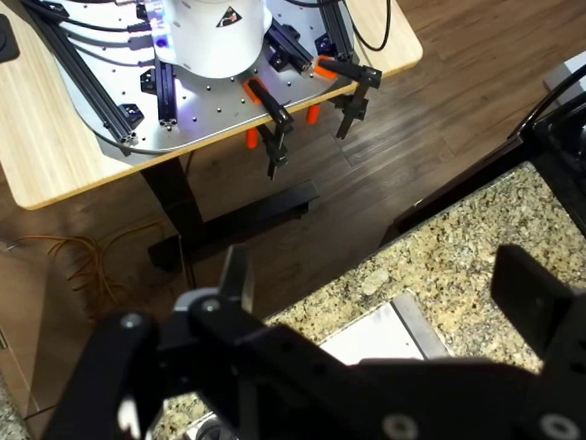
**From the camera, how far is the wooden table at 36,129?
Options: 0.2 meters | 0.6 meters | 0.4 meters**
0.6 meters

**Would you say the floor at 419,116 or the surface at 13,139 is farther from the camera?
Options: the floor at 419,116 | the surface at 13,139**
the floor at 419,116

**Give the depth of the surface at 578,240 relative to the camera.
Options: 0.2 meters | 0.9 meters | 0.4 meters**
0.9 meters

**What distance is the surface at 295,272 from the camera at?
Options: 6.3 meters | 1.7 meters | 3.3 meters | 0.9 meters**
1.7 meters

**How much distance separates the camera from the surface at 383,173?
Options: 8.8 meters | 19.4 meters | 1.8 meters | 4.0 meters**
1.8 meters

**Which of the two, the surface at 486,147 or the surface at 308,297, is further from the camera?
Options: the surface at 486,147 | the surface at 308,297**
the surface at 486,147

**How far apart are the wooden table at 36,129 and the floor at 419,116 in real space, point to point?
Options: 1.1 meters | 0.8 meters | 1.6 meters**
1.6 meters

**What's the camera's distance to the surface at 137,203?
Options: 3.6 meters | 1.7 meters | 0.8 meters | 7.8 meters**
1.7 meters

